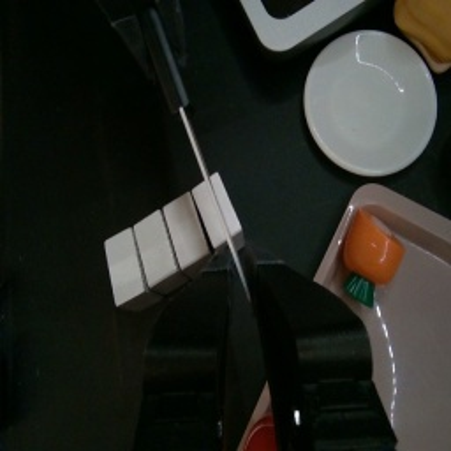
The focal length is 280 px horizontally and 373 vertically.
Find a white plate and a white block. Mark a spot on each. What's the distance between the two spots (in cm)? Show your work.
White plate: at (370, 99), depth ≈ 22.6 cm
White block: at (162, 275), depth ≈ 19.1 cm
Gap in the image plane ≈ 19.4 cm
Depth gap = 22.6 - 19.1 = 3.5 cm
Straight-line distance = √(gap in the image plane² + depth gap²) = √(19.4² + 3.5²) = 19.7 cm
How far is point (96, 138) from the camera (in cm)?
26.4
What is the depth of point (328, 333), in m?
0.074
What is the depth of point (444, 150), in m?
0.210
